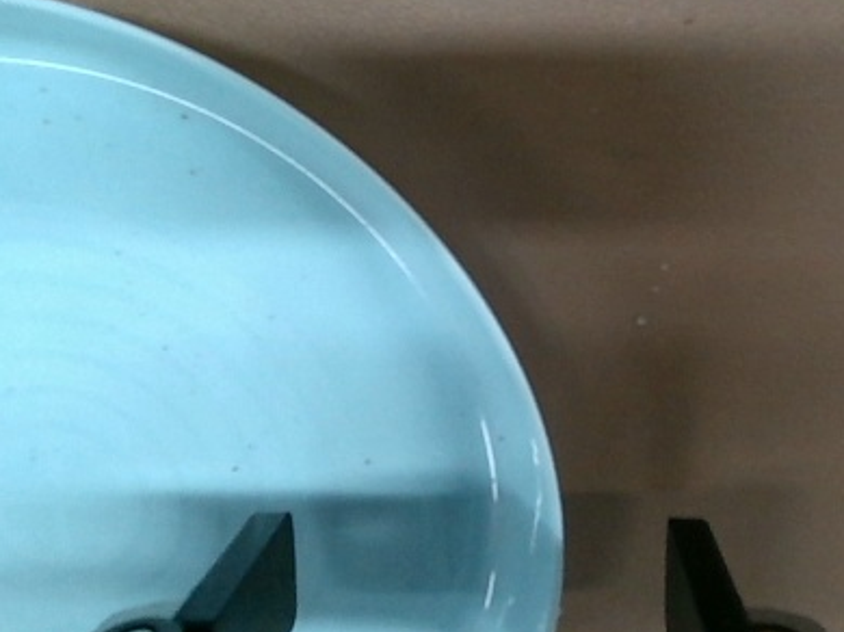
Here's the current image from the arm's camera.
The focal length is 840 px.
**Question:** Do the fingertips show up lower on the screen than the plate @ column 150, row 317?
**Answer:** Yes

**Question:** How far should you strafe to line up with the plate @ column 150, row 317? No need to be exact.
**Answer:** Left 6 cm

